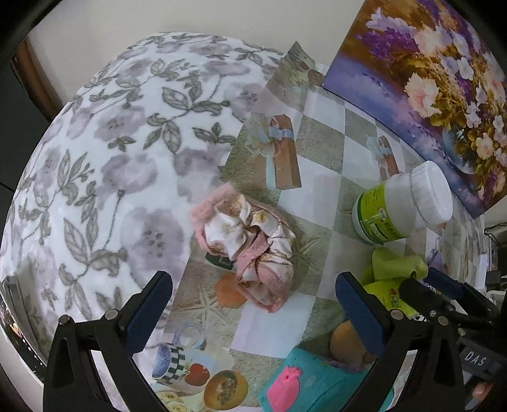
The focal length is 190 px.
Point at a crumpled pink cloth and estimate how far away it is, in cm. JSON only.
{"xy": [246, 246], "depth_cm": 13.8}
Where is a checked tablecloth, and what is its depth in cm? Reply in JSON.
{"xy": [320, 177], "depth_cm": 19.4}
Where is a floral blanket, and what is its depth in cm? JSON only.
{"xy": [120, 152], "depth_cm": 16.4}
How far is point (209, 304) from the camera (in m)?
0.145
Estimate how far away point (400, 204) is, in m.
0.122
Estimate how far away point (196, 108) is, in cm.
19.1
